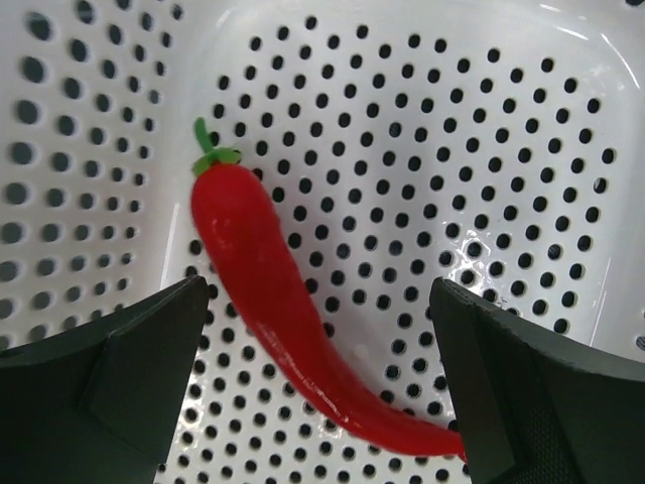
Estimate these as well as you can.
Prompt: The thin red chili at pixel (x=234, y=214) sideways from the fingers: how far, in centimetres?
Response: 2.9 cm to the left, roughly.

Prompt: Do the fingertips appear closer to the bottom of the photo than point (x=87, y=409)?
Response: No.

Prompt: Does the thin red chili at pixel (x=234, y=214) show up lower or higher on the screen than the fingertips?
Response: In the picture, the thin red chili at pixel (x=234, y=214) appears higher than the fingertips.

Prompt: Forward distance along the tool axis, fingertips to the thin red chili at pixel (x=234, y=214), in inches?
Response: Around 0.5 in forward.

